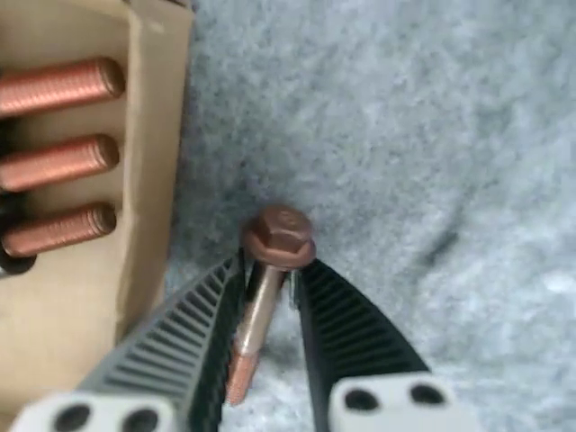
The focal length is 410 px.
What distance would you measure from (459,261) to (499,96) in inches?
1.81

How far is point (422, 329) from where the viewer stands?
0.422 feet

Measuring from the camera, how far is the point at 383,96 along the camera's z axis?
4.15 inches

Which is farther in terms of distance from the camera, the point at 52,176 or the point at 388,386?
the point at 52,176

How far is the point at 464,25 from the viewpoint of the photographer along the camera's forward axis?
0.10 meters

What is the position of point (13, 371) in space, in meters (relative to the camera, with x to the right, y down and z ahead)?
(-0.100, 0.056, 0.149)

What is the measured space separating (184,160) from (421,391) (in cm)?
8.3

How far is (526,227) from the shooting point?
115mm

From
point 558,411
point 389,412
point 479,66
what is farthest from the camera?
point 558,411

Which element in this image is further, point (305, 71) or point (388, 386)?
point (305, 71)

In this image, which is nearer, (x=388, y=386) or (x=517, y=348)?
(x=388, y=386)

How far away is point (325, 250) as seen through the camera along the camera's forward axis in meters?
0.12

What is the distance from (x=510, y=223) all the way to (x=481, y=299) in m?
0.02

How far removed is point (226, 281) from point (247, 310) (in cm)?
1.5

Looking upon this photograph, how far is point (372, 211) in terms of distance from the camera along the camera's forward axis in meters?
0.12

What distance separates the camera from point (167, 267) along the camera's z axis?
13.0 cm

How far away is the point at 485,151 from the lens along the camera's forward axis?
10.9cm

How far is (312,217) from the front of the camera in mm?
120

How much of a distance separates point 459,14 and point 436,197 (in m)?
0.05

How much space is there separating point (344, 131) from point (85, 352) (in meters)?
0.12

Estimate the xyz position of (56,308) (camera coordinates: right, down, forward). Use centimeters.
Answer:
(-7.7, 3.0, 13.7)

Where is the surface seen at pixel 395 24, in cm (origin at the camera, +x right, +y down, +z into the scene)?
(2.6, -4.7, 9.8)

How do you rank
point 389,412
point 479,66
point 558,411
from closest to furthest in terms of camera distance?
point 389,412
point 479,66
point 558,411
